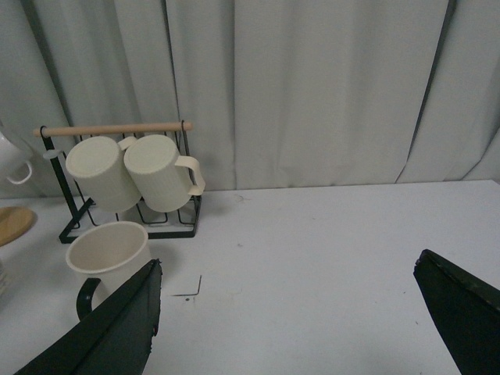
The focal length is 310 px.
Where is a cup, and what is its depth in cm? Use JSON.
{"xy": [157, 168], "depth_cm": 42.0}
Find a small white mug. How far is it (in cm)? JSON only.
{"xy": [94, 162], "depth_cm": 42.4}
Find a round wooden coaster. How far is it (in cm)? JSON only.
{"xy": [16, 219], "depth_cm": 56.9}
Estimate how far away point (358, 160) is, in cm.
61.1
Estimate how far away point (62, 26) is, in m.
0.461
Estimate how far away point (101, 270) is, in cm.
33.9
